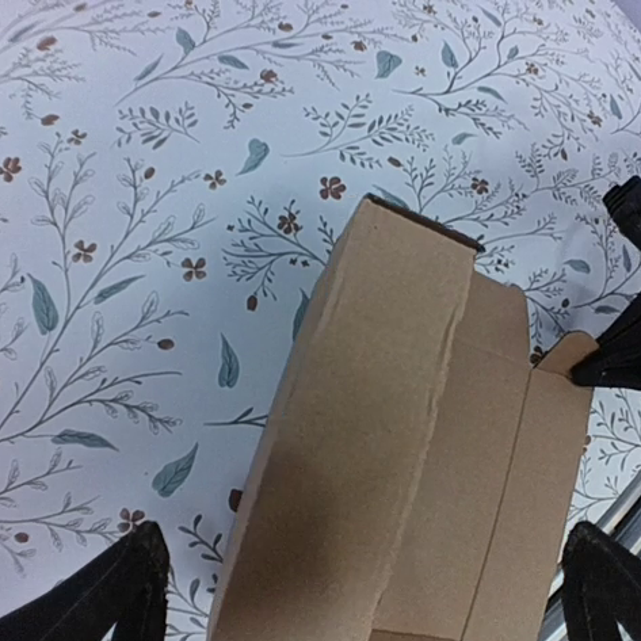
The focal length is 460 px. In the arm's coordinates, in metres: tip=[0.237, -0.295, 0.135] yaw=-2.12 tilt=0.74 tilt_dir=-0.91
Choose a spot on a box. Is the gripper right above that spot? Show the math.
Box: pixel (343, 521)
Spot straight below the gripper: (328, 528)
Offset right in the image ≈ 0.003 m
Offset up in the image ≈ 0.002 m
Image right, in the arm's axes = (cos(yaw), sin(yaw)) = (cos(-2.12), sin(-2.12)) = (-0.522, -0.853)
Image up, in the arm's axes = (-sin(yaw), cos(yaw)) = (0.853, -0.522)
Move = offset right × image right + offset up × image up = 0.003 × (-0.522, -0.853) + 0.002 × (0.853, -0.522) = (0.000, -0.004) m
Target = tip + move = (0.237, -0.295) + (0.000, -0.004) = (0.237, -0.299) m
Distance to move = √(0.000² + (-0.004)²) = 0.004 m
Lined up (within 0.02 m)? 0.004 < 0.02, so yes
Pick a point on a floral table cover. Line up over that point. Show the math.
Floral table cover: pixel (156, 166)
Spot straight below the gripper: (328, 528)
Offset right in the image ≈ -0.082 m
Offset up in the image ≈ 0.170 m
Image right, in the arm's axes = (cos(yaw), sin(yaw)) = (cos(-2.12), sin(-2.12)) = (-0.522, -0.853)
Image up, in the arm's axes = (-sin(yaw), cos(yaw)) = (0.853, -0.522)
Move = offset right × image right + offset up × image up = -0.082 × (-0.522, -0.853) + 0.170 × (0.853, -0.522) = (0.188, -0.019) m
Target = tip + move = (0.237, -0.295) + (0.188, -0.019) = (0.425, -0.314) m
Distance to move = √(0.188² + (-0.019)²) = 0.189 m
Already lined up (within 0.02 m)? 0.189 ≥ 0.02, so no
